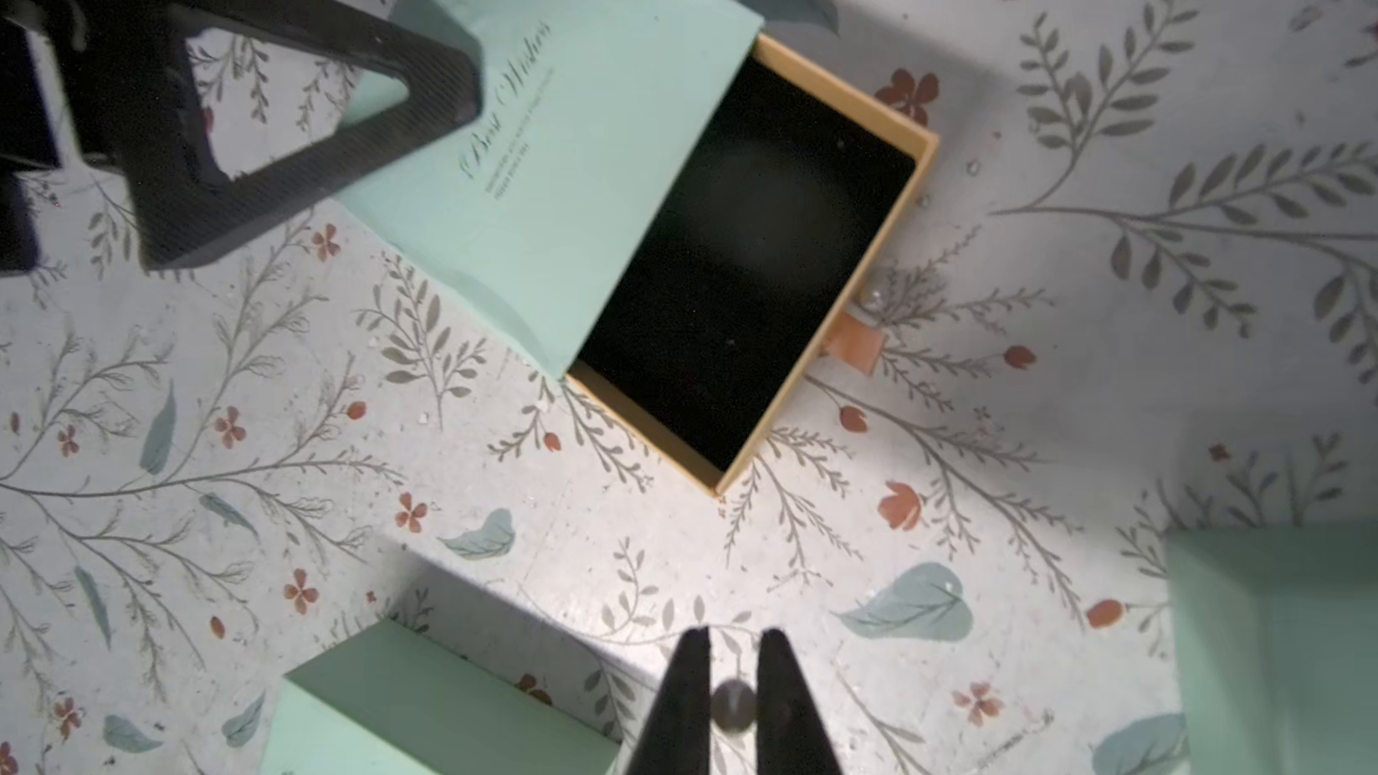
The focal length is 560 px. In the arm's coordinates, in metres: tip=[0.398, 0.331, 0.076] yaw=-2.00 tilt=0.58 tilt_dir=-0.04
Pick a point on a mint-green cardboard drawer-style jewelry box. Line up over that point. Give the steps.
Mint-green cardboard drawer-style jewelry box: pixel (410, 757)
Spot straight below the gripper: (797, 554)
Gap right in the picture ~ -0.095 m
Gap up in the picture ~ -0.047 m
Picture right, in the arm's axes = (cos(yaw), sin(yaw)) = (cos(-2.00), sin(-2.00)) = (-0.416, -0.909)
Picture up, in the arm's axes = (-sin(yaw), cos(yaw)) = (0.909, -0.416)
Move = gap right * picture right + gap up * picture up = -0.095 * (-0.416, -0.909) + (-0.047) * (0.909, -0.416) = (-0.003, 0.106) m
New position = tip + move = (0.398, 0.331) + (-0.003, 0.106) = (0.395, 0.437) m
Distance to move = sqrt((-0.003)**2 + 0.106**2) = 0.106 m
Lined up before the move (within 0.02 m)? 0.106 >= 0.02, so no
